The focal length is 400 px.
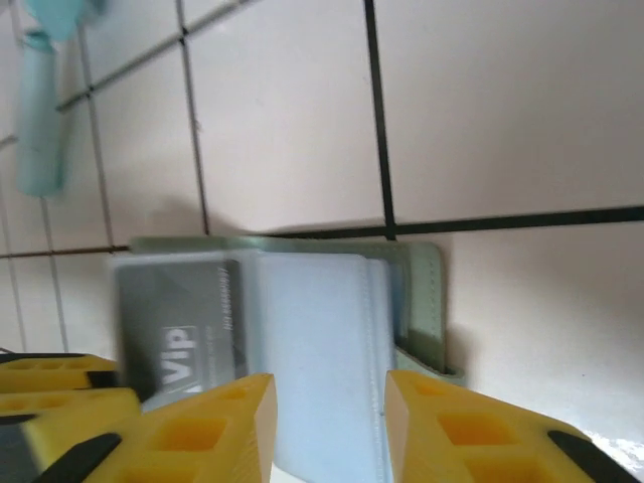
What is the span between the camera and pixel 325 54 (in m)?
0.144

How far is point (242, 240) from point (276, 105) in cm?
6.0

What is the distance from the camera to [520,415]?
0.067 metres

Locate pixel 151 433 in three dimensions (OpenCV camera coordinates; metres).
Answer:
(-0.028, 0.031, 0.065)

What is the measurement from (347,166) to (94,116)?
0.193 m

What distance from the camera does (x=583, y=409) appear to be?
10.9cm

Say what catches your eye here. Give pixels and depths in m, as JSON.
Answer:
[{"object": "card holder", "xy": [429, 293], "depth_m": 0.130}, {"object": "credit card", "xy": [181, 341], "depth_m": 0.173}]

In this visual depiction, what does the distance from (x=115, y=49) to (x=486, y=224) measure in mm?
225

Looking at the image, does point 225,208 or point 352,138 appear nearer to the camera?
point 352,138

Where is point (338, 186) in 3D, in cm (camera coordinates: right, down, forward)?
(0.6, -2.2, 14.8)

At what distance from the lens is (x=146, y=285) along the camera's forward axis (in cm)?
17.1

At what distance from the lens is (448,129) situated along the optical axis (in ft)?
0.399

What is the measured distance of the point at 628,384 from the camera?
0.102m

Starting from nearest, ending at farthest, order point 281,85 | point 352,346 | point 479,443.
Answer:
point 479,443
point 352,346
point 281,85

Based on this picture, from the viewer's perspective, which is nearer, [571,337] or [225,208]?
[571,337]

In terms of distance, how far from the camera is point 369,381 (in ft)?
0.437

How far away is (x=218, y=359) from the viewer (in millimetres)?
175

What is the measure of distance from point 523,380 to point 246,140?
138 mm
